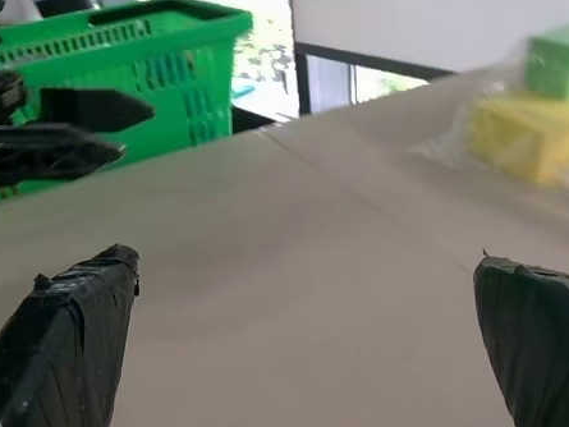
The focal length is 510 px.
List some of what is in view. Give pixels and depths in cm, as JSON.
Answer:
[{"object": "green basket", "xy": [156, 55], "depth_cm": 48.7}]

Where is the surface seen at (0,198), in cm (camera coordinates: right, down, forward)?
(-28.7, -1.5, 48.8)

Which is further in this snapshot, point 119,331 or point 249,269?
point 249,269

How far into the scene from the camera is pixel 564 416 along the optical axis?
0.240 feet

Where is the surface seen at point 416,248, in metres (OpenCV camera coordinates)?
(0.083, 0.022, 0.324)

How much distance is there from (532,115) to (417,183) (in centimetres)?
9.5

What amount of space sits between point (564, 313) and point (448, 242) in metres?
0.259

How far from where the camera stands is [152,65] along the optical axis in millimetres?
491

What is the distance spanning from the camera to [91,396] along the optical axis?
74 millimetres

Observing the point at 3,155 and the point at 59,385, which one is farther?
the point at 3,155

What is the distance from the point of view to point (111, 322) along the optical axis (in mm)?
83

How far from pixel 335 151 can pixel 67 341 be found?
0.413 metres

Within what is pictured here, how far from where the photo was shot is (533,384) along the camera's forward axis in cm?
8.1

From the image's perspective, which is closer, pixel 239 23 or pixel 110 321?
pixel 110 321

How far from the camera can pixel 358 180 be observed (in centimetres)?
41.1

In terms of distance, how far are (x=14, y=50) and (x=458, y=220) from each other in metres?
0.614

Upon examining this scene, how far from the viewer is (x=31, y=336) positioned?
0.064 m

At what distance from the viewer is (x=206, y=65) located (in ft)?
1.756
